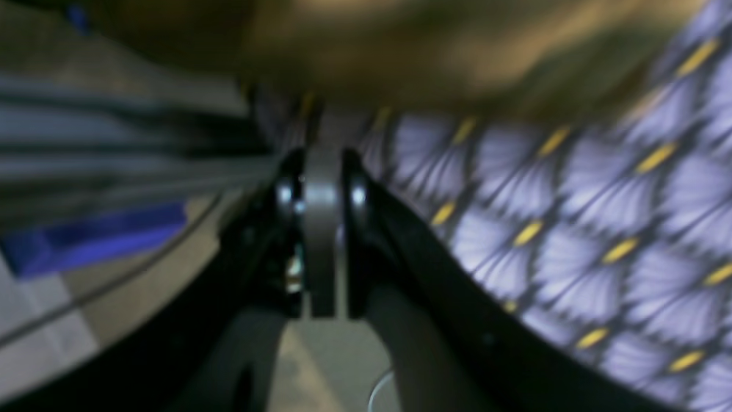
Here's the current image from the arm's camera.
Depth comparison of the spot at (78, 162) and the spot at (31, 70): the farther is the spot at (31, 70).
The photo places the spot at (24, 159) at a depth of 17.5 centimeters.
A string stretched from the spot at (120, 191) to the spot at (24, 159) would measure 6.2 centimeters.
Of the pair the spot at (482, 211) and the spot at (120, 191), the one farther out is the spot at (120, 191).
